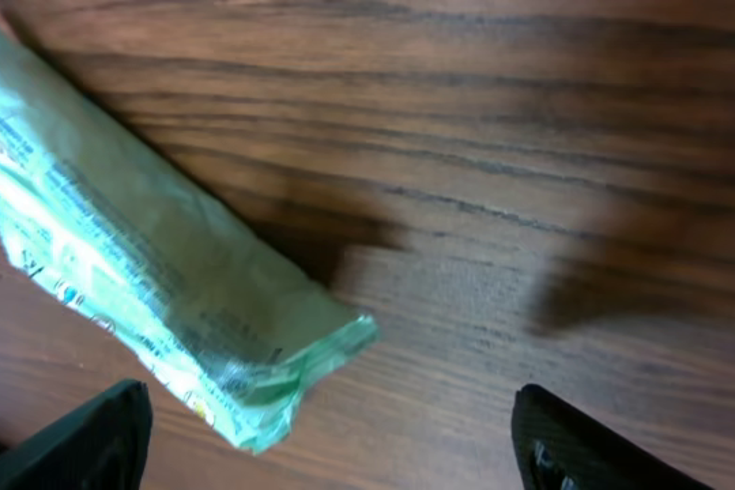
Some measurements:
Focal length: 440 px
Aligning the TCP with the green packet seen at column 121, row 238 requires a shift to the left.
The fingertips would come level with the green packet seen at column 121, row 238 after a forward move of 2.2 centimetres.
